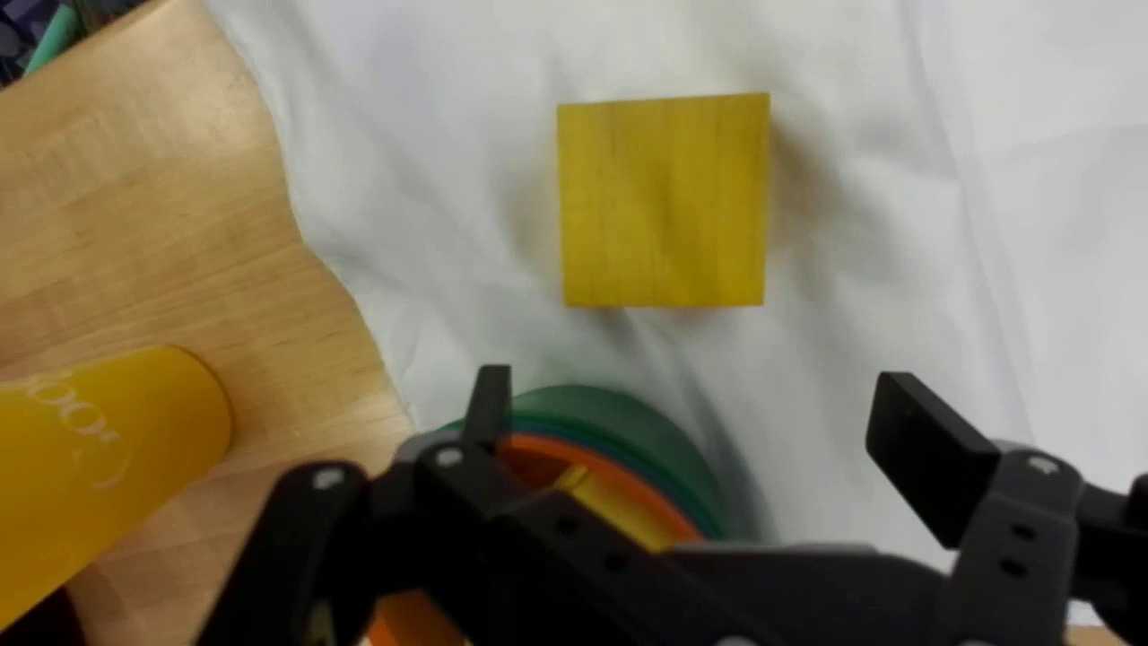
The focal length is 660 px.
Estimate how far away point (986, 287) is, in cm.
19.2
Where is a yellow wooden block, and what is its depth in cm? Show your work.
Position in the image: (664, 160)
Edge pixels: (560, 200), (766, 200)
Apparent size = 766 − 560 = 206 px
Real size ≈ 5.1 cm
Depth = focal length × real size ÷ apparent size = 660 × 5.1 ÷ 206 = 16.3 cm
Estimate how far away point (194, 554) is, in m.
0.309
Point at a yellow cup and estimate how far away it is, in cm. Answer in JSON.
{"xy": [113, 423], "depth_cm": 22.9}
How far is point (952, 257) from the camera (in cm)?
19.1
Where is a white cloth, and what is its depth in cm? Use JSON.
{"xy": [958, 266], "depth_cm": 19.1}
